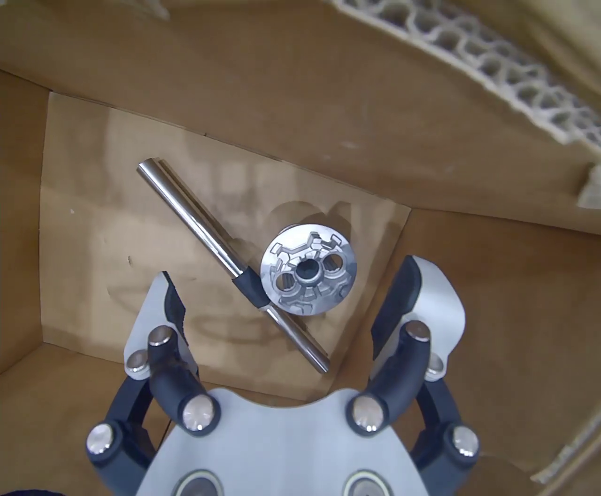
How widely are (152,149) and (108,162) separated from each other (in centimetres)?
3.4

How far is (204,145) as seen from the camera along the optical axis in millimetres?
161

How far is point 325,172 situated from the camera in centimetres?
16.0

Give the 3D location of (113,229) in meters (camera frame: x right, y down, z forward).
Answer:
(-0.139, -0.018, 0.174)

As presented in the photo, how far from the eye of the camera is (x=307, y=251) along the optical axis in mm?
128

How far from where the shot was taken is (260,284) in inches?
6.95

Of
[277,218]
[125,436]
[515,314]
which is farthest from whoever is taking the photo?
[277,218]

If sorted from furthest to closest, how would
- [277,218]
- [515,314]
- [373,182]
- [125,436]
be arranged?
[277,218] → [373,182] → [515,314] → [125,436]

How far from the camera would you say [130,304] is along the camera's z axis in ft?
0.630

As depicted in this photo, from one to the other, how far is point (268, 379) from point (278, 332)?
5.3 centimetres

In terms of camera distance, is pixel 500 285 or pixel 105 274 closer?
pixel 500 285

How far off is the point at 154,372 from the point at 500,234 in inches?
6.11

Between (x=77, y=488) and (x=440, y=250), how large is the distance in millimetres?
264

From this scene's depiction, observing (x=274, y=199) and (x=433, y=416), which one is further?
(x=274, y=199)

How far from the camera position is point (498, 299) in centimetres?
9.9

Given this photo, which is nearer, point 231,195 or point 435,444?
point 435,444

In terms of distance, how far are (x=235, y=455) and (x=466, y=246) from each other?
0.142 metres

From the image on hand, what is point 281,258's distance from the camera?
0.129 metres

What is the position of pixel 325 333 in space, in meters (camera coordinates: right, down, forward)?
(0.030, 0.076, 0.209)

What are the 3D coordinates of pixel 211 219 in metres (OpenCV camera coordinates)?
(-0.063, -0.024, 0.176)

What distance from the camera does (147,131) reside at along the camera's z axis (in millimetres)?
156

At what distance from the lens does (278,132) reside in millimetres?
100

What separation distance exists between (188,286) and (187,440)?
0.496ft
